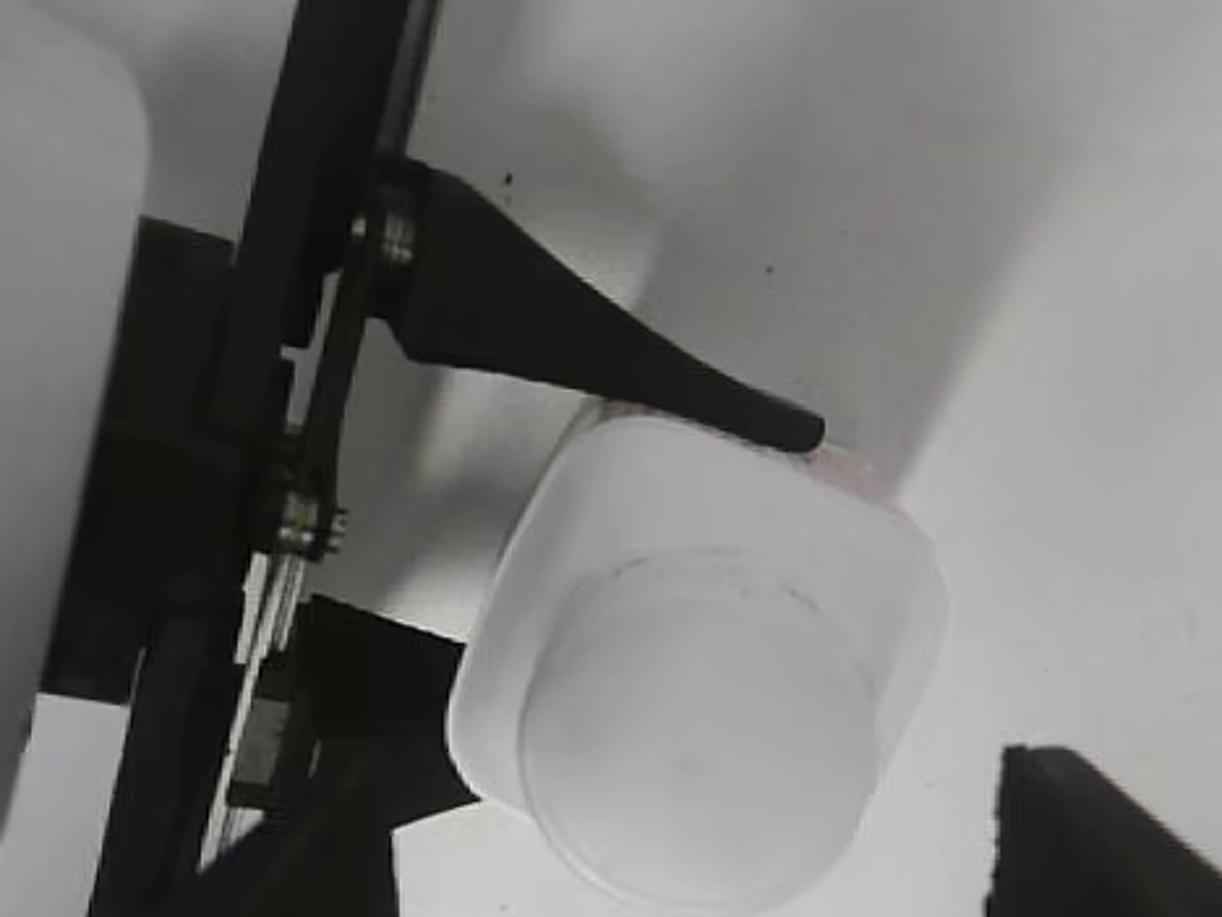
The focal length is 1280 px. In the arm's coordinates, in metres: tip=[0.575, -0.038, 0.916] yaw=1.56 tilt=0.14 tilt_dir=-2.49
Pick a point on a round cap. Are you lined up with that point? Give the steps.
Round cap: at (698, 735)
Going straight down, the gripper lands at: (708, 773)
Error right in the picture ≈ -0.001 m
Error up in the picture ≈ 0.004 m
Picture right, in the arm's axes = (cos(yaw), sin(yaw)) = (cos(1.56), sin(1.56)) = (0.011, 1.000)
Picture up, in the arm's axes = (-sin(yaw), cos(yaw)) = (-1.000, 0.011)
Move = error right × picture right + error up × picture up = -0.001 × (0.011, 1.000) + 0.004 × (-1.000, 0.011) = (-0.004, -0.001) m
Goal = tip + move = (0.575, -0.038) + (-0.004, -0.001) = (0.571, -0.039) m
Distance to move = √((-0.004)² + (-0.001)²) = 0.004 m
Lined up (within 0.02 m)? 0.004 < 0.02, so yes
